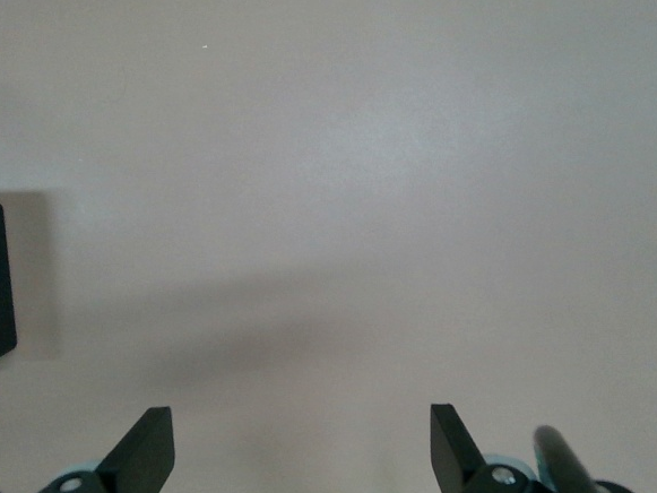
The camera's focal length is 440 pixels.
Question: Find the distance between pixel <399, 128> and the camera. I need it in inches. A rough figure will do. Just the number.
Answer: 24

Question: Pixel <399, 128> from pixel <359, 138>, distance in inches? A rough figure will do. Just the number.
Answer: 2

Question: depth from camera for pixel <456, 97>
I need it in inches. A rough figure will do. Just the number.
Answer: 24

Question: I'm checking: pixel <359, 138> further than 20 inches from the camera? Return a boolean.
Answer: true

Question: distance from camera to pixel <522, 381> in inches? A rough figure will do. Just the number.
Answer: 26

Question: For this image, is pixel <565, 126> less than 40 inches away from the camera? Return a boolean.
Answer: true

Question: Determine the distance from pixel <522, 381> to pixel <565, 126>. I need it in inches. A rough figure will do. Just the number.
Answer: 15

